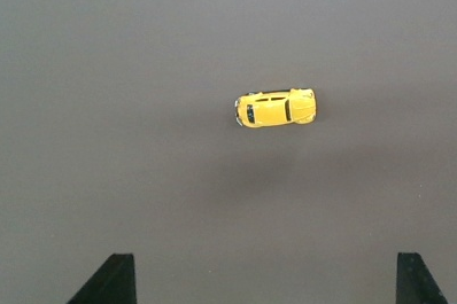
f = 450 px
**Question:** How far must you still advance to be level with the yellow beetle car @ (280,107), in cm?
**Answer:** 42.4

